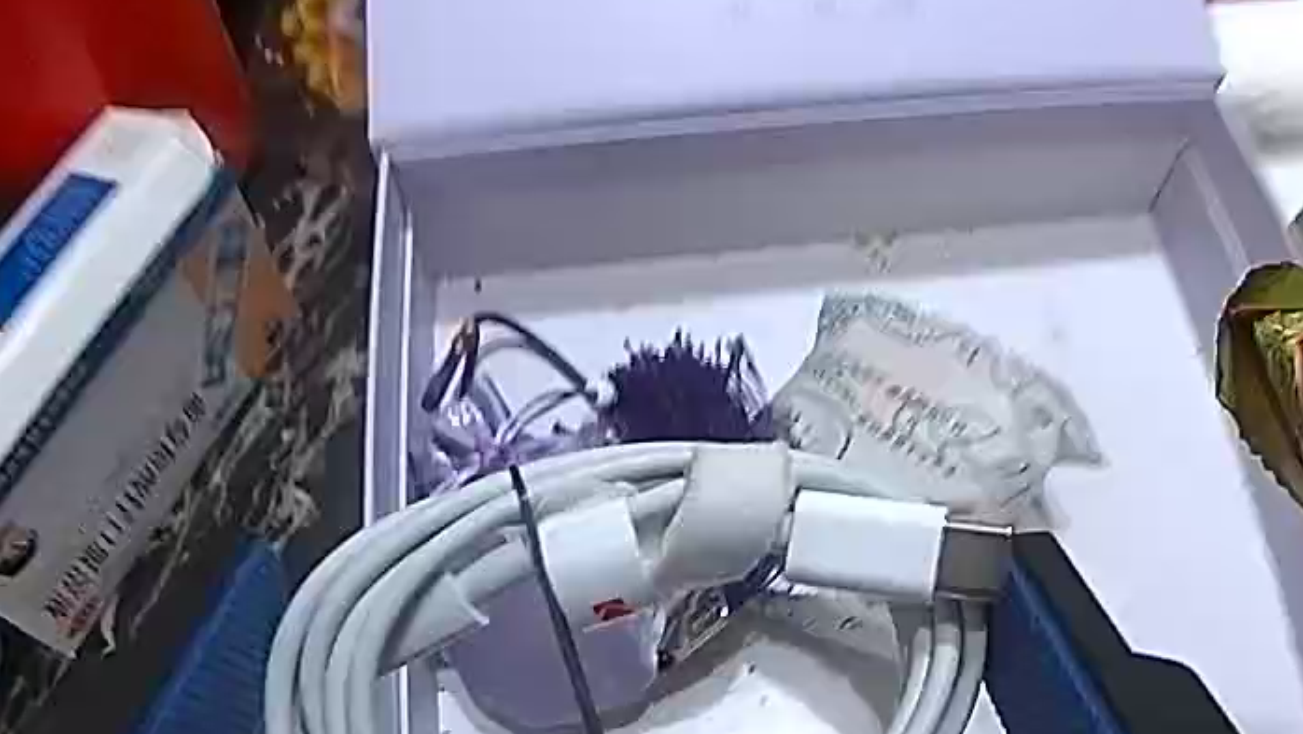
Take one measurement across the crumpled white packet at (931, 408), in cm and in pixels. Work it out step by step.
Physical size ≈ 6.1 cm
Endpoints: (809, 355), (1058, 463)
Size in the image = √((1058 − 809)² + (463 − 355)²) = 271 px
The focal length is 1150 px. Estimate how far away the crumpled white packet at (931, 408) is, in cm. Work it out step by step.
Depth = focal length × physical size / size in the image = 1150 × 6.1 / 271 = 25.9 cm
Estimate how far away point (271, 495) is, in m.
0.28
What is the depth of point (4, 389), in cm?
21.4
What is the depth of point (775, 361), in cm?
29.6
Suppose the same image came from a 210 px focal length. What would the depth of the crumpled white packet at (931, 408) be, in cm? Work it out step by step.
Depth = focal length × physical size / size in the image = 210 × 6.1 / 271 = 4.7 cm
